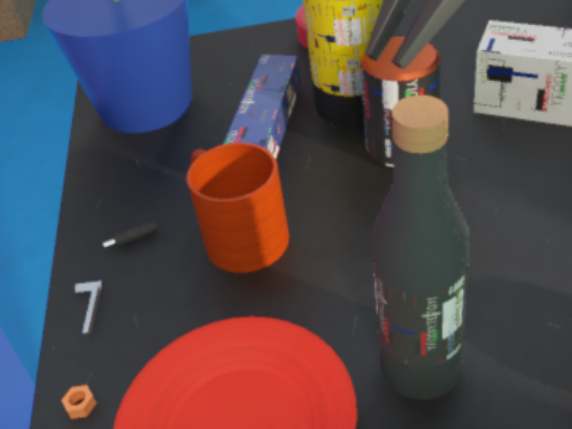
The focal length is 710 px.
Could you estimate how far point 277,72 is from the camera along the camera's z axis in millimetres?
779

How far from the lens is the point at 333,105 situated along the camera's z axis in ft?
2.431

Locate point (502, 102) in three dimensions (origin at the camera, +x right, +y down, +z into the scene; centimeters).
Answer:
(22.4, -11.7, 72.2)

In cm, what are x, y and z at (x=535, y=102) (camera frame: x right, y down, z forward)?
(25.5, -11.4, 70.6)

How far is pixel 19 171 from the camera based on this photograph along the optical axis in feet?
7.018

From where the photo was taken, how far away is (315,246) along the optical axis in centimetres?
63.5

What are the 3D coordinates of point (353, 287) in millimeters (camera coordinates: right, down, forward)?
(56, 59, 596)

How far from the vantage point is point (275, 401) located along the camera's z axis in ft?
1.723

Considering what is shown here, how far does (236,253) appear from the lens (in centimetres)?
60.7

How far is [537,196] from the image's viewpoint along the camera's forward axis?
2.113 feet

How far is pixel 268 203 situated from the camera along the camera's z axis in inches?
23.02

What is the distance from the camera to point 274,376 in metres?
0.540
